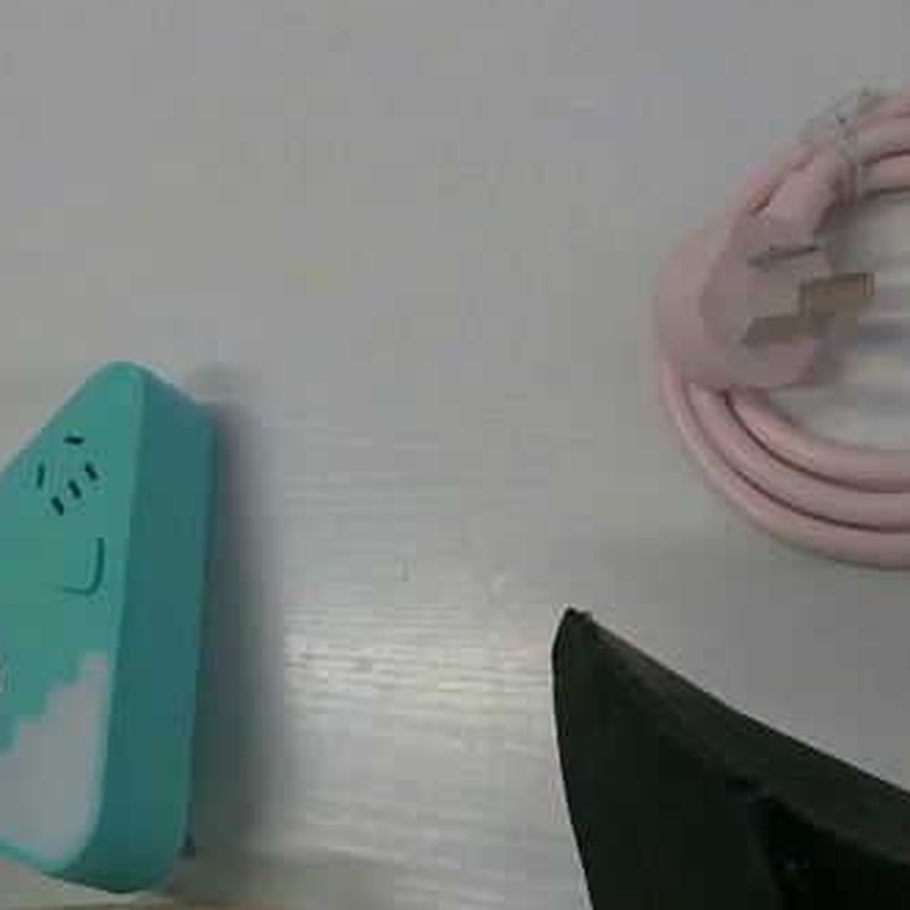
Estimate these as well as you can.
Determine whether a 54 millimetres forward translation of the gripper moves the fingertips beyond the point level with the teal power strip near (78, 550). nope
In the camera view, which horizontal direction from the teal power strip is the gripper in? right
